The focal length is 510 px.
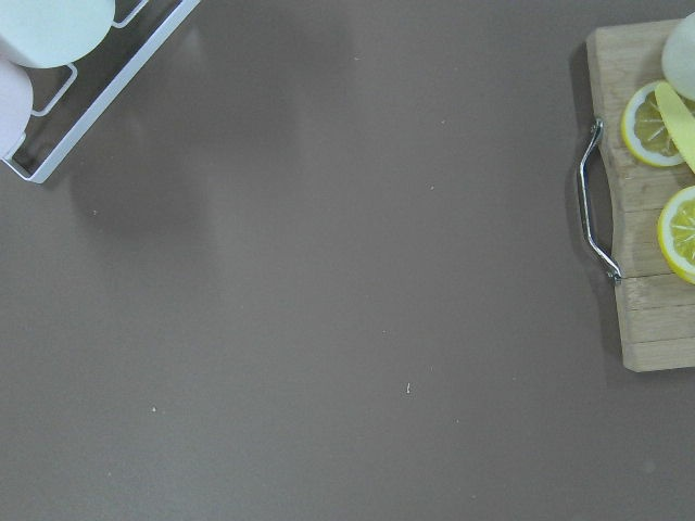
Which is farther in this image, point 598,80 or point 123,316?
point 123,316

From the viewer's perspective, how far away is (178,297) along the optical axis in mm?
375

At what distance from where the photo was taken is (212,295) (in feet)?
1.226

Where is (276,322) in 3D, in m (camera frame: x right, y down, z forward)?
(-0.053, 0.044, 0.371)

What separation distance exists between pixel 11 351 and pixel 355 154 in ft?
0.978

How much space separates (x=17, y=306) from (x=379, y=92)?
0.315 metres

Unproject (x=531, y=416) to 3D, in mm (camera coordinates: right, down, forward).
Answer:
(132, 110, 363)

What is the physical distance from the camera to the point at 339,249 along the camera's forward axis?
0.370 m

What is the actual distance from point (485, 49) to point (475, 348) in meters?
0.218

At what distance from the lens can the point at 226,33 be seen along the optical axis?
14.76 inches

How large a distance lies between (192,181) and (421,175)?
169 millimetres

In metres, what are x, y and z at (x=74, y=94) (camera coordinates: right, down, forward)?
(-0.205, -0.127, 0.378)

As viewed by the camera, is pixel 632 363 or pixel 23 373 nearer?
pixel 632 363

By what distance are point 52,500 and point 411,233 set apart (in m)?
0.334

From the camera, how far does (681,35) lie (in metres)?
0.322

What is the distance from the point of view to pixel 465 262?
366mm

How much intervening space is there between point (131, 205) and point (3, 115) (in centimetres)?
11.1

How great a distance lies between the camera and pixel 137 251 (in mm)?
377

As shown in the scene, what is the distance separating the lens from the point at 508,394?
1.193 feet

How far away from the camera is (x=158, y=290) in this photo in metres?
0.376
